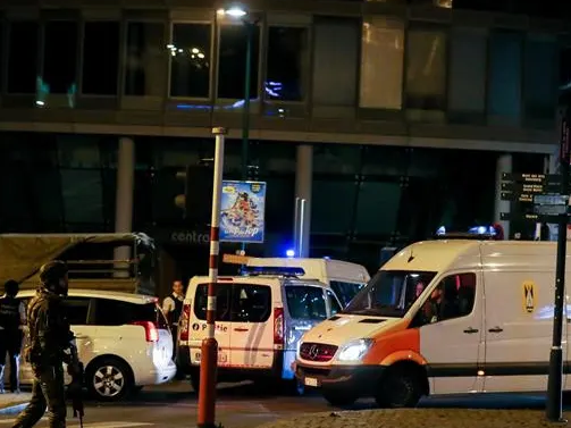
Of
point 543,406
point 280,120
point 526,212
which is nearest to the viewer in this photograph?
point 526,212

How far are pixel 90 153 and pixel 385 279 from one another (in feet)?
79.5

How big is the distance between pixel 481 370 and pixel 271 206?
23717 millimetres

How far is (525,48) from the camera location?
4103cm

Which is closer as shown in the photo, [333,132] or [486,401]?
[486,401]

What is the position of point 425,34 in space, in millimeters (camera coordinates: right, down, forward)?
(4639, -5960, 39664)

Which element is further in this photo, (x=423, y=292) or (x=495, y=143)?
(x=495, y=143)

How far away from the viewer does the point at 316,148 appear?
40.0 metres

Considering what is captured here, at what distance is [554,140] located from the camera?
135 feet

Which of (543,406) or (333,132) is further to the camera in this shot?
(333,132)

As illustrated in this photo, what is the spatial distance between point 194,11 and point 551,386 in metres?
26.2

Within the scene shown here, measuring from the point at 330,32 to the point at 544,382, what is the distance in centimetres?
2320

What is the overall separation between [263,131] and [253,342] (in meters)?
20.0

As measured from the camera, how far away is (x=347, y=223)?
41224mm

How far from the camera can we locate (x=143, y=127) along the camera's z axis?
39.2m

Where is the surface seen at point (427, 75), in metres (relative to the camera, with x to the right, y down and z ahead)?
(4.71, -4.60, 39.67)

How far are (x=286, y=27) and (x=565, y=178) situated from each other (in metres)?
24.6

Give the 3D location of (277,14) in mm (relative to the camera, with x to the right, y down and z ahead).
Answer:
(-261, -6550, 39060)

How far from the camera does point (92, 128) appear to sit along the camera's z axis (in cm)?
3928

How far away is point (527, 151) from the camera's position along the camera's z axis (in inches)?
1613

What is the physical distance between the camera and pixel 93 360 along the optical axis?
1798cm

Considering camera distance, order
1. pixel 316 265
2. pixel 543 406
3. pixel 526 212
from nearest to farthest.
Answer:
pixel 526 212 < pixel 543 406 < pixel 316 265

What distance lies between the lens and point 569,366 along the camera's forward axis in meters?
17.8
